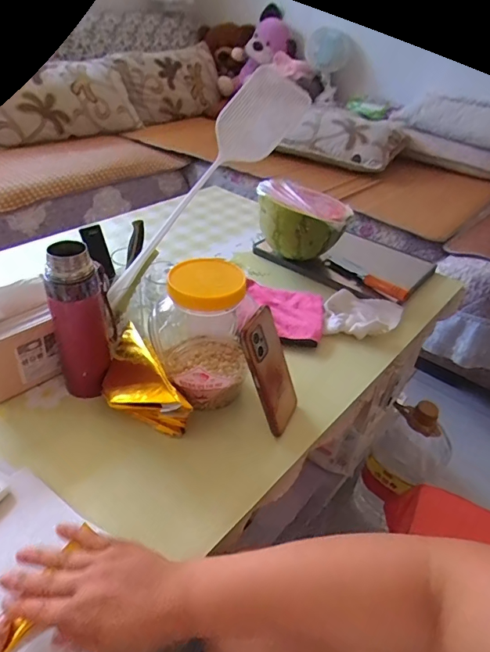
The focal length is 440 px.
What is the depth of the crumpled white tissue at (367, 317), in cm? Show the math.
Edges: (323, 306), (400, 318)
Actual size across the line of sight ≈ 14.1 cm
Size in the image = √((400 - 323)² + (318 - 306)²) = 78 px
Distance = focal length · actual size / size in the image = 440 · 14.1 / 78 = 79.5 cm
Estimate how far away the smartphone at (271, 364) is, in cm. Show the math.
Edges: (252, 317), (288, 424)
Actual size across the line of sight ≈ 14.7 cm
Size in the image = √((288 - 252)² + (424 - 317)²) = 113 px
Distance = focal length · actual size / size in the image = 440 · 14.7 / 113 = 57.2 cm
